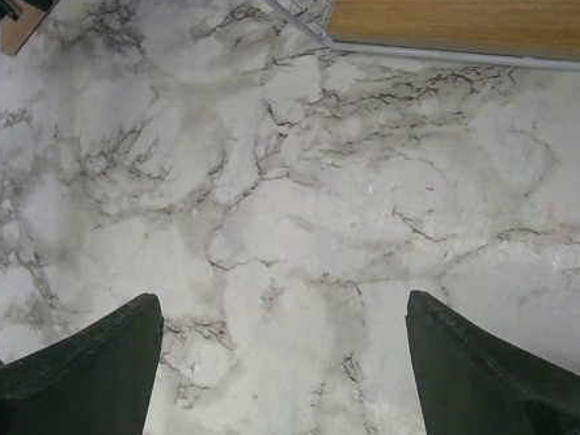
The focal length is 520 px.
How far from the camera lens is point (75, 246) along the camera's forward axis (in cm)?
41.8

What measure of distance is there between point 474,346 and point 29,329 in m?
0.44

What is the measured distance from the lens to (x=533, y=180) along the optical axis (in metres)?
0.20

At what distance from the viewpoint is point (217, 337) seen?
290mm

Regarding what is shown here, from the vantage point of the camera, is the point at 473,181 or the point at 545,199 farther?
the point at 473,181

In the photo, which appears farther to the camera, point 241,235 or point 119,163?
point 119,163

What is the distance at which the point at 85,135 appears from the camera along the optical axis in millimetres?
445

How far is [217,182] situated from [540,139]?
186mm

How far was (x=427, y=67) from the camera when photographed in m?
0.24

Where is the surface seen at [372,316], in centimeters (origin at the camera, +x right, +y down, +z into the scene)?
(3.7, 4.5, 22.9)

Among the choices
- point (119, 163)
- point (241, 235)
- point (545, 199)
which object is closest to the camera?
point (545, 199)

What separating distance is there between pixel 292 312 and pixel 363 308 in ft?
0.14

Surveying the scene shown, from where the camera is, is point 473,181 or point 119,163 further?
point 119,163

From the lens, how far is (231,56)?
1.102 feet

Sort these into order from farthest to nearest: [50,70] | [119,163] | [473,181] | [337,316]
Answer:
[50,70]
[119,163]
[337,316]
[473,181]

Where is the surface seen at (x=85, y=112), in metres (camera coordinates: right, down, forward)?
(-0.178, -0.091, 0.453)

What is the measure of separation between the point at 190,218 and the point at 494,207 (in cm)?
19.1

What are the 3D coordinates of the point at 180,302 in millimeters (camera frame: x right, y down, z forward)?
(-68, 52, 318)

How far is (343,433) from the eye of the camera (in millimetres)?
226

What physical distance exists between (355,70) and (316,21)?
0.05m

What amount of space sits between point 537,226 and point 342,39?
0.14 m

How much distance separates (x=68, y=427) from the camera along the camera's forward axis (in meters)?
0.09

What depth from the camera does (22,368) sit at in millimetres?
91
